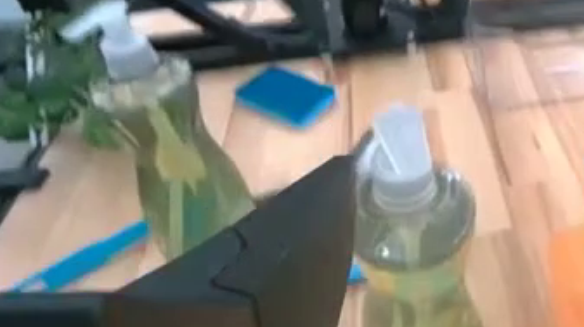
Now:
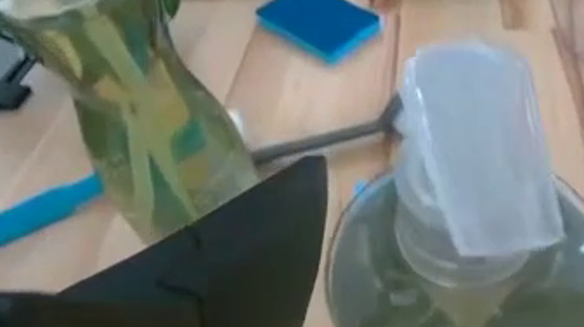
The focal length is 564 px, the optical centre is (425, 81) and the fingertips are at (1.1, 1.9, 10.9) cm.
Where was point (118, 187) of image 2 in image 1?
[161, 230]
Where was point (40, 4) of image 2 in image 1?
[122, 102]
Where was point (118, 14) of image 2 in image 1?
[170, 104]
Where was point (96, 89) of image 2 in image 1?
[152, 158]
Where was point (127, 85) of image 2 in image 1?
[171, 154]
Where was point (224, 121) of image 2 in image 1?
[235, 176]
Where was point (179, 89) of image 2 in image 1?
[203, 155]
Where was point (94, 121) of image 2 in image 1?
[148, 182]
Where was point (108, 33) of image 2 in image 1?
[162, 118]
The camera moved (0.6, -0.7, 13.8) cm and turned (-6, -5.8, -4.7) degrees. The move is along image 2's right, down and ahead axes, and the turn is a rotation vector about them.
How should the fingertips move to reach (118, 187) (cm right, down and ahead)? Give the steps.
Same point in image 1: (161, 230)
Lens distortion: small
With the camera's turn undone = (161, 230) rotated by (6, 5.8, 4.7) degrees = (224, 145)
Shift in x = 224 - 118 = 106 px
Pixels from centre = 224 - 425 = -201 px
Depth = (focal length × move right - pixels from centre × move ahead) / shift = (564 × 0.6 - (-201) × 13.8) / 106 = (338.4 - (-2773.8)) / 106 = 3112.2 / 106 = 29.4 cm
Right of the camera ≈ -16.2 cm
Down from the camera ≈ 5.6 cm
From the fingertips = (right, down, depth) - fingertips = (-16.2, 5.6, 29.4) - (1.1, 1.9, 10.9) = (-17.3, 3.7, 18.5) cm
Between the fingers? no
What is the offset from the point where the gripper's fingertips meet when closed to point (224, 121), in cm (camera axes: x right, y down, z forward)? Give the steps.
Same point in image 1: (235, 176)
Lens distortion: small
With the camera's turn undone = (235, 176) rotated by (6, 5.8, 4.7) degrees = (294, 101)
Shift in x = 294 - 224 = 70 px
Pixels from centre = 294 - 425 = -131 px
Depth = (focal length × move right - pixels from centre × move ahead) / shift = (564 × 0.6 - (-131) × 13.8) / 70 = (338.4 - (-1807.8)) / 70 = 2146.2 / 70 = 30.7 cm
Right of the camera = (x - centre x) × depth / focal length = (224 - 425) × 30.7 / 564 = -10.9 cm
Down from the camera = (y - centre y) × depth / focal length = (121 - 81) × 30.7 / 564 = 2.2 cm
From the fingertips = (right, down, depth) - fingertips = (-10.9, 2.2, 30.7) - (1.1, 1.9, 10.9) = (-12.0, 0.3, 19.8) cm
Between the fingers? no
